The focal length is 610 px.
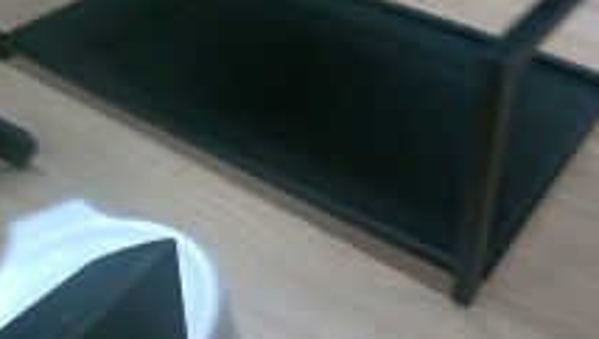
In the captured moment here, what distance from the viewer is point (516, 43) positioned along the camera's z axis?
0.151m

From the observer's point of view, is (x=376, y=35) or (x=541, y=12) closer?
(x=541, y=12)

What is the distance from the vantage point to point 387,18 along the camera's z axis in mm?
362

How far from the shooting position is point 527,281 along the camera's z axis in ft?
0.709

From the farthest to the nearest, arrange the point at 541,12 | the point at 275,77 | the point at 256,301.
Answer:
the point at 275,77
the point at 256,301
the point at 541,12

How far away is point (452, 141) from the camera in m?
0.272

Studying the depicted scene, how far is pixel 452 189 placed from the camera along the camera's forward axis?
0.814 ft

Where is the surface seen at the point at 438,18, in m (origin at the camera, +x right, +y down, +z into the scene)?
(0.081, -0.087, 0.351)

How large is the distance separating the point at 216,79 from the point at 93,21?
0.331ft

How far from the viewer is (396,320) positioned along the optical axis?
8.29 inches

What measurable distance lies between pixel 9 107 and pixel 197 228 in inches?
5.35

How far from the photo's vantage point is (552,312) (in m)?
0.205

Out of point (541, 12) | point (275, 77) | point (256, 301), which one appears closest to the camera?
point (541, 12)

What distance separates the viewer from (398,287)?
0.221 meters

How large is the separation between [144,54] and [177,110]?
59 mm

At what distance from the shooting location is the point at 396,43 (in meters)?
0.340

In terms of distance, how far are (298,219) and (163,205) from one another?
0.056 metres

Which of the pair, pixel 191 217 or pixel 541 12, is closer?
pixel 541 12

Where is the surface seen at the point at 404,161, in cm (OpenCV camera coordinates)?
(4.6, -0.4, 26.4)

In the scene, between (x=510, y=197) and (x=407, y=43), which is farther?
(x=407, y=43)

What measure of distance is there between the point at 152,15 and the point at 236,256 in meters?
0.194

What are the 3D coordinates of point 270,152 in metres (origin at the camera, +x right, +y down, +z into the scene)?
(-0.012, -0.007, 0.276)
